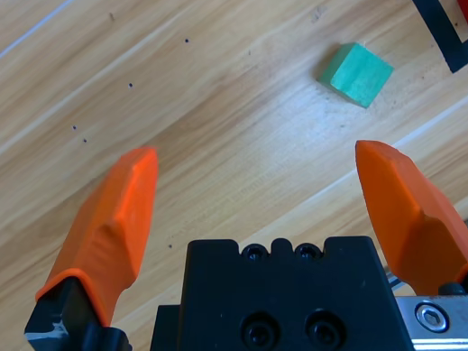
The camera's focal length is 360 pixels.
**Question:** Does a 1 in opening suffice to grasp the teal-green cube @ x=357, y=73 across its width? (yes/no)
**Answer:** no

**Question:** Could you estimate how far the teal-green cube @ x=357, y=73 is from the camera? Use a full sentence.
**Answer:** From the viewpoint of this photo, the teal-green cube @ x=357, y=73 is 29.3 cm away.

